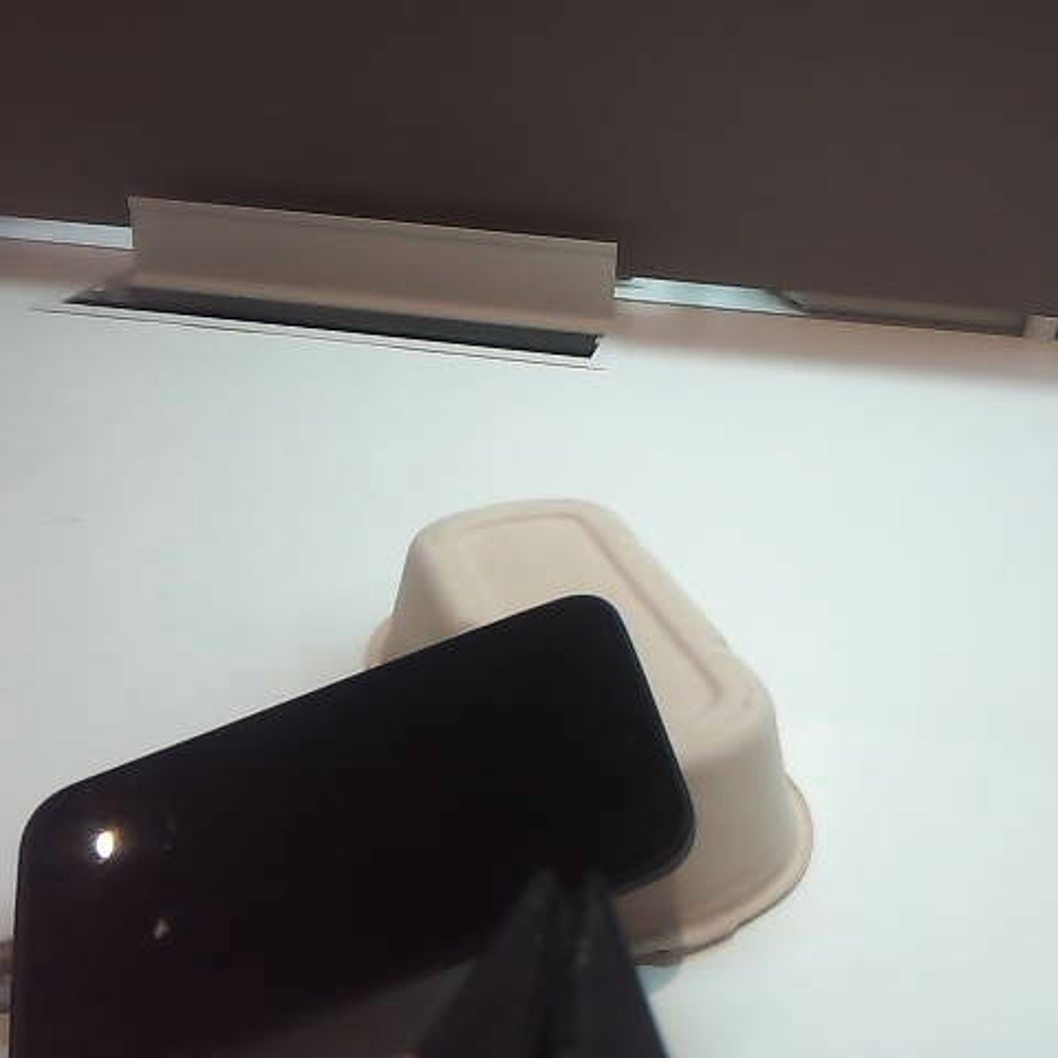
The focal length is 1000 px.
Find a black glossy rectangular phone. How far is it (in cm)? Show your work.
Location: (322, 849)
Edges: (16, 971), (659, 721)
Apparent span = sqrt((659 - 16)^2 + (971 - 721)^2) = 690 px
Actual span: about 16.0 cm
Distance from the camera = focal length * actual span / apparent span = 1000 * 16.0 / 690 = 23.2 cm
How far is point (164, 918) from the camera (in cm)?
23.7
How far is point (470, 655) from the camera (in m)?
0.269
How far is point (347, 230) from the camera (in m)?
0.742
